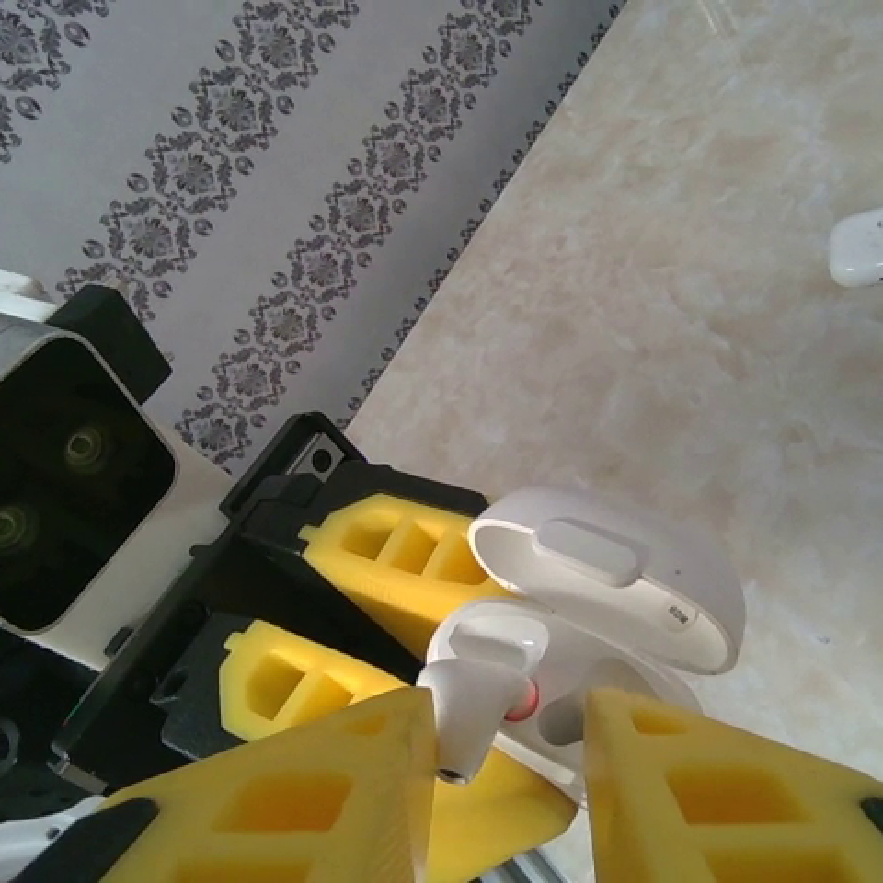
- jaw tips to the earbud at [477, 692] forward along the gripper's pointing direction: 0.6 centimeters
